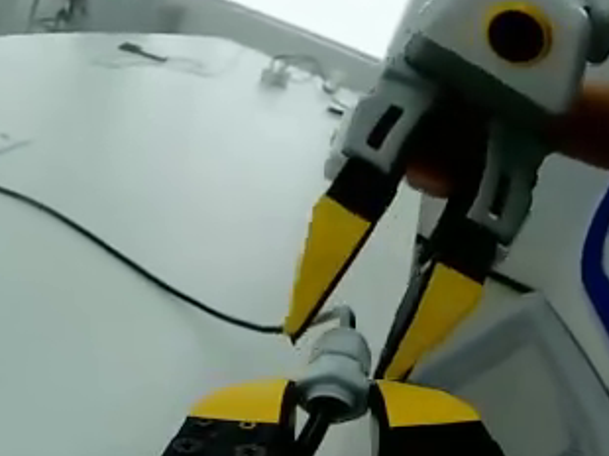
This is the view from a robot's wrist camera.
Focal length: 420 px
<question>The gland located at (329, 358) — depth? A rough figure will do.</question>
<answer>13 cm</answer>
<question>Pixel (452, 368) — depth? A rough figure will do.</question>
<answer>37 cm</answer>
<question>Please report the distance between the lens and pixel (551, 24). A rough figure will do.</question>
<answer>12 cm</answer>
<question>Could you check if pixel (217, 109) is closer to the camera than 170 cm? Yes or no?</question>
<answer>Yes</answer>
